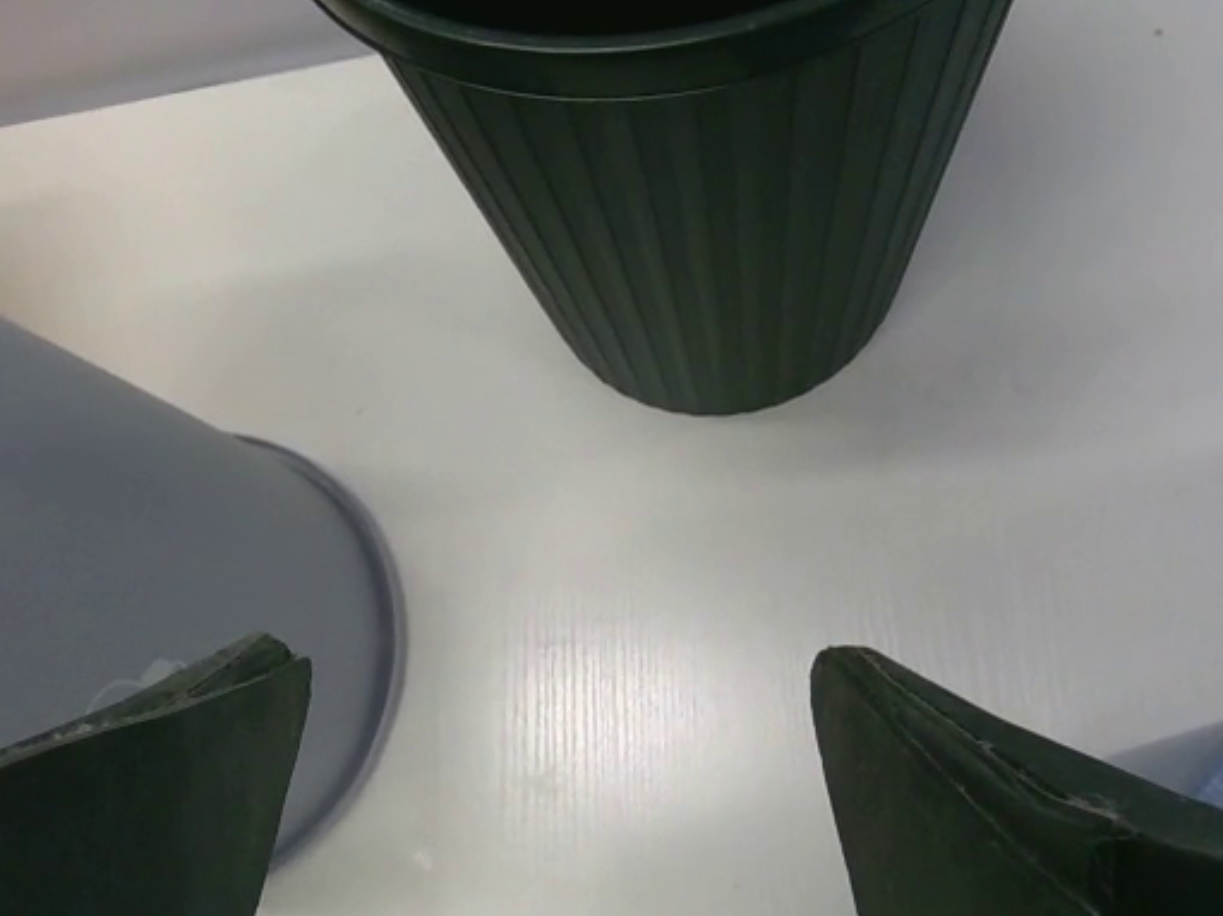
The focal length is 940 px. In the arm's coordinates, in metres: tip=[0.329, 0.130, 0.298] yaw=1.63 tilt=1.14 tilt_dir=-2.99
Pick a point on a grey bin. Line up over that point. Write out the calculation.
Grey bin: pixel (73, 540)
Where the gripper would land: (694, 753)
Error right in the image ≈ -0.165 m
Error up in the image ≈ 0.052 m
Image right, in the arm's axes = (cos(yaw), sin(yaw)) = (cos(1.63), sin(1.63)) = (-0.059, 0.998)
Image up, in the arm's axes = (-sin(yaw), cos(yaw)) = (-0.998, -0.059)
Move = error right × image right + error up × image up = -0.165 × (-0.059, 0.998) + 0.052 × (-0.998, -0.059) = (-0.042, -0.168) m
Target = tip + move = (0.329, 0.130) + (-0.042, -0.168) = (0.287, -0.038) m
Length of the move = √((-0.042)² + (-0.168)²) = 0.173 m
Lined up before the move (within 0.02 m)? 0.173 ≥ 0.02, so no
